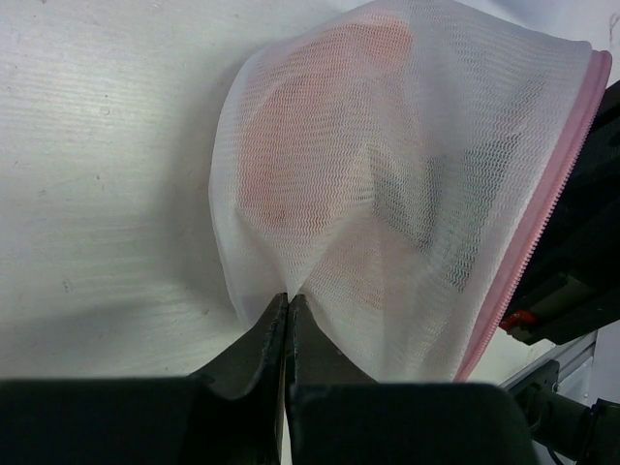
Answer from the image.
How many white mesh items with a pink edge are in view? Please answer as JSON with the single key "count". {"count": 1}
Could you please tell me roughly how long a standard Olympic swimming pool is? 50 metres
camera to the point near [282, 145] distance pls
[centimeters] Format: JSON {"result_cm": 15.3}
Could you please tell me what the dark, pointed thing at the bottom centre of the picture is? Gripper fingers
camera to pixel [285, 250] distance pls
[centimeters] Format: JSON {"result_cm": 14.5}
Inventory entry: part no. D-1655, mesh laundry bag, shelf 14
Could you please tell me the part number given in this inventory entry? The part number is D-1655.
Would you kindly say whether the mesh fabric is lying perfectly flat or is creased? Creased
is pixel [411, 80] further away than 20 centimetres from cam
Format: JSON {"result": false}
